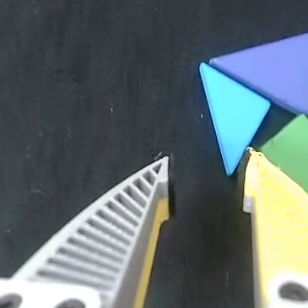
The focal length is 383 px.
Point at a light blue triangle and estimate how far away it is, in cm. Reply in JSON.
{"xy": [232, 110], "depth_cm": 16.0}
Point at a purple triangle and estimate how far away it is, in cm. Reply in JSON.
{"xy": [288, 70], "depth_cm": 16.2}
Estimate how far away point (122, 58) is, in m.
0.17
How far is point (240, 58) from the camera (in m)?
0.16
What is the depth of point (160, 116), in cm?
16.3
